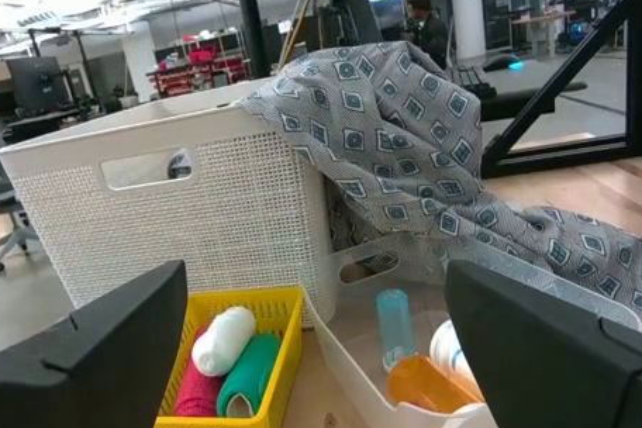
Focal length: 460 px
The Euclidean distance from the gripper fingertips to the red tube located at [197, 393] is 24.8 centimeters.
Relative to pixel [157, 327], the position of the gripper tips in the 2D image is higher.
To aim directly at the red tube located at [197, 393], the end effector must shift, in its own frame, down.
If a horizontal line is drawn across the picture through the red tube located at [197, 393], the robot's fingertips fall above it.
